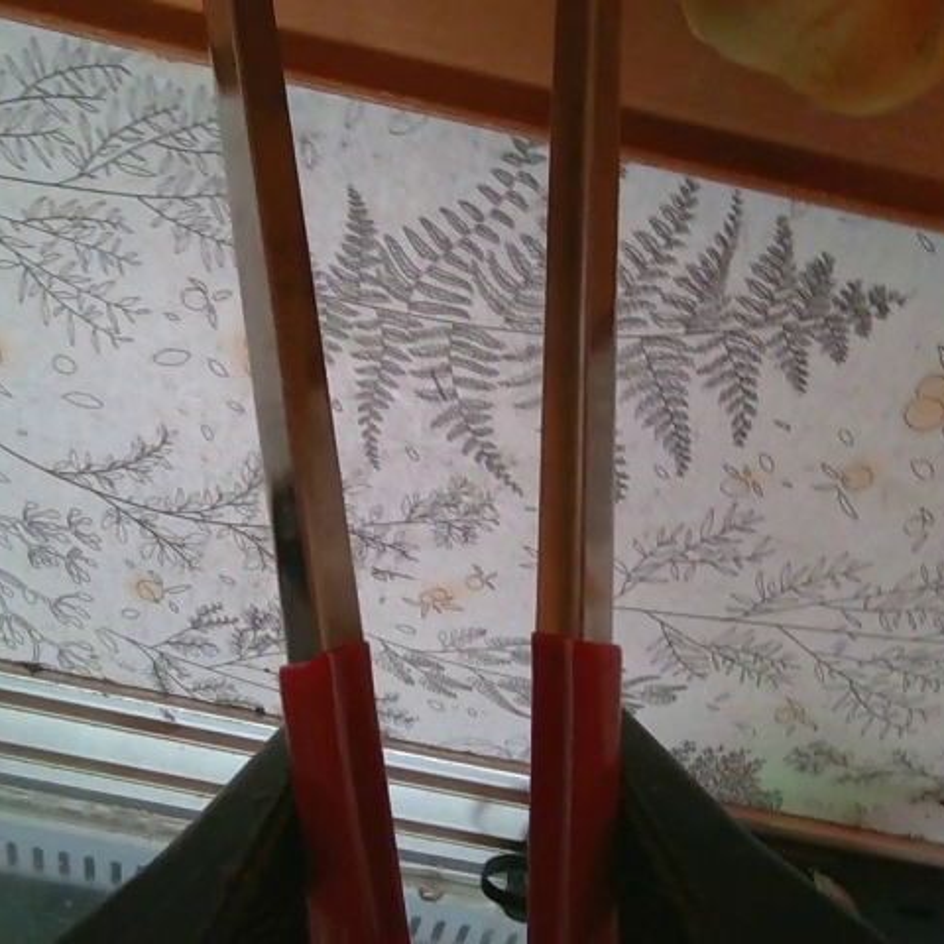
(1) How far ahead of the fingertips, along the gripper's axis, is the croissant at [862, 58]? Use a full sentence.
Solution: For the fingertips to be even with the croissant at [862, 58], the arm must advance 10.7cm.
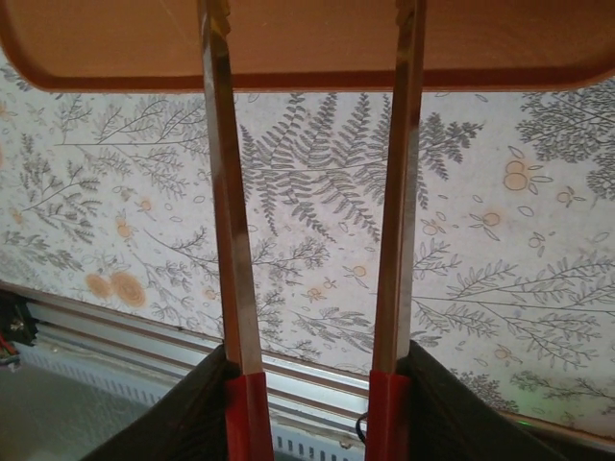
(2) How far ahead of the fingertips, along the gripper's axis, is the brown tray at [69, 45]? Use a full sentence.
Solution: For the fingertips to be even with the brown tray at [69, 45], the arm must advance 21.0cm.
